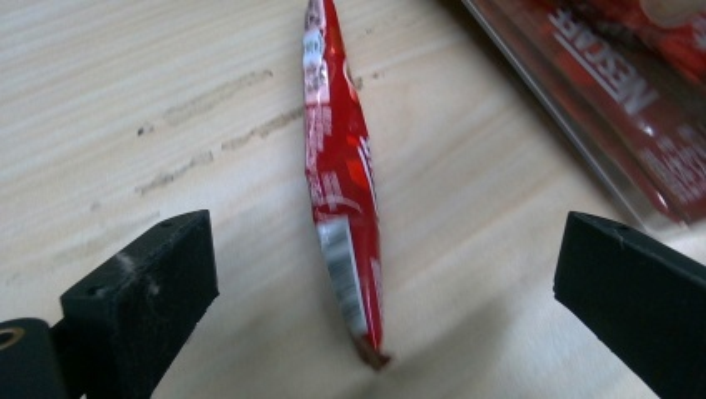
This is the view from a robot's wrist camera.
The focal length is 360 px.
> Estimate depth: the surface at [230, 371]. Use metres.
0.104
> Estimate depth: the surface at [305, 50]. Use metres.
0.139
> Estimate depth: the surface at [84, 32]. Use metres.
0.156
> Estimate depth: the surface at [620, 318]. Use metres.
0.073
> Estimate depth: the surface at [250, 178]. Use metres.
0.128
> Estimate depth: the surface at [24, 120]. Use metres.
0.138
